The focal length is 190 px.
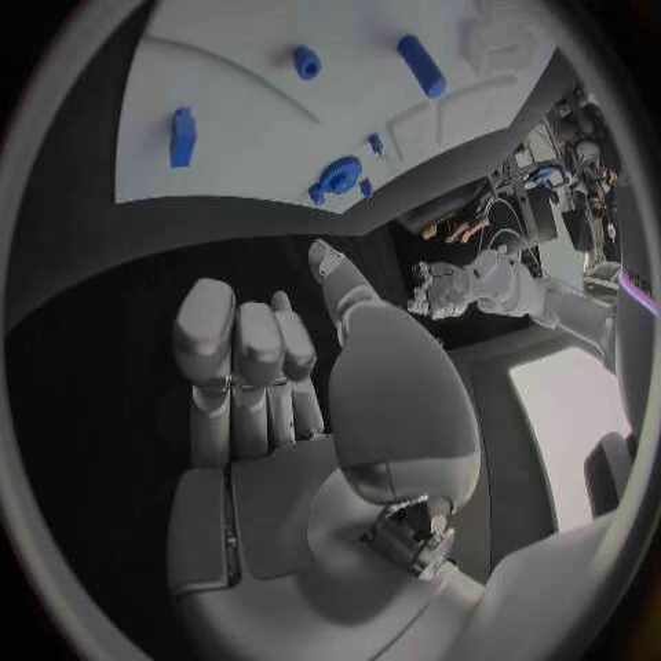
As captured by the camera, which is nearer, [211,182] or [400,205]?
[211,182]

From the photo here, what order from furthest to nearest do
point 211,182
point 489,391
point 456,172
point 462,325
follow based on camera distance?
point 462,325, point 489,391, point 456,172, point 211,182

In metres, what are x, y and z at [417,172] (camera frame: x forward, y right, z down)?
(0.323, 0.203, -0.274)

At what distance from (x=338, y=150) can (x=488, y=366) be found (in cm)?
261.5

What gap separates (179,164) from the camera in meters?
0.074

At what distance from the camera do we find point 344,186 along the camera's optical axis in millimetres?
228

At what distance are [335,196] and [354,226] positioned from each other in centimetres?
31.3

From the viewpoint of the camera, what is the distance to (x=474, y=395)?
1671 mm

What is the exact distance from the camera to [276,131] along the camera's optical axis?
0.391 ft

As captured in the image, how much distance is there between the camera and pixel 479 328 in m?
2.172

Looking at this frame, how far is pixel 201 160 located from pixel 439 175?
52.4cm

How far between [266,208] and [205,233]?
9.2 centimetres

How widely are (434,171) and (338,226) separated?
0.286 m

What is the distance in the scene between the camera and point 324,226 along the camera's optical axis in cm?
45.0

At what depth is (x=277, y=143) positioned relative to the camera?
13.4cm

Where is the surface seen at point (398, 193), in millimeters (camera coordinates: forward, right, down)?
(421, 195, -287)

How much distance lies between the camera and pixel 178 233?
0.174 m

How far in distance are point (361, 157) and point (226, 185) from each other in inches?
6.81

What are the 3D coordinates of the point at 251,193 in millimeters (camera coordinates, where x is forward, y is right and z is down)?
(186, -87, -128)

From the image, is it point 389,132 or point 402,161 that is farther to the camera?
point 402,161

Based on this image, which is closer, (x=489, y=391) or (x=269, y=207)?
(x=269, y=207)

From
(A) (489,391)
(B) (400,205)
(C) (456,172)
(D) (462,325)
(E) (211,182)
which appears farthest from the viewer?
(D) (462,325)

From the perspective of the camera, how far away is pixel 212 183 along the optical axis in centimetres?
13.7
